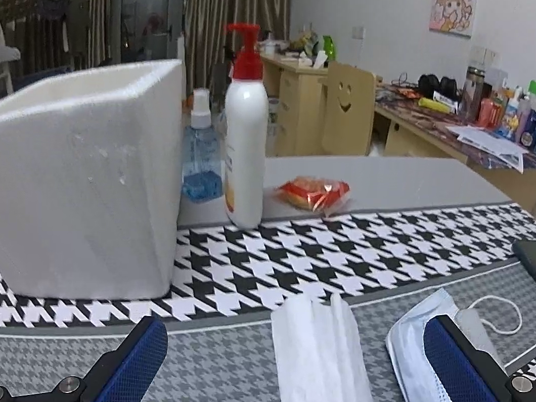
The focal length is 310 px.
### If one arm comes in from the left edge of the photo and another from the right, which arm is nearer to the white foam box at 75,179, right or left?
left

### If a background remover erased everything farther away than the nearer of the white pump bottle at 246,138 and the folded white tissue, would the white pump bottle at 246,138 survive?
no

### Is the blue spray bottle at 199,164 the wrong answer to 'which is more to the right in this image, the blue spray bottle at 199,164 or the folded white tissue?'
yes

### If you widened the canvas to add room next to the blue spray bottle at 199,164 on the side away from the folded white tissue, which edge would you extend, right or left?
left

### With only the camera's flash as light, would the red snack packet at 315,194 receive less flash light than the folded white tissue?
yes

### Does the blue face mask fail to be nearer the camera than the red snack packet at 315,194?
no

